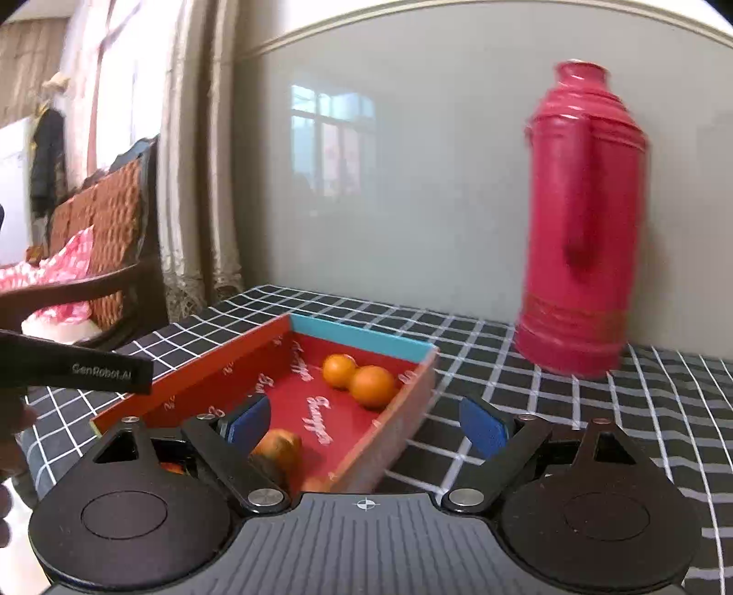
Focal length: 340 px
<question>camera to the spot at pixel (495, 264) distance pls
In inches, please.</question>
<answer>roughly 19.1 inches</answer>
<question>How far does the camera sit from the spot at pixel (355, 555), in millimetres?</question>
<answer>roughly 43 millimetres</answer>
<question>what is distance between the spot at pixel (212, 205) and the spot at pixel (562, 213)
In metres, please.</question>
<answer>roughly 0.611 metres</answer>
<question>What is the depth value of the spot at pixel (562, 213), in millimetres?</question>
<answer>roughly 286 millimetres</answer>
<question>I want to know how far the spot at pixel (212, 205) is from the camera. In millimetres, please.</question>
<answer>roughly 615 millimetres</answer>
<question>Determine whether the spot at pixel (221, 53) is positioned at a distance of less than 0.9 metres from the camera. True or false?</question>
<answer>true</answer>
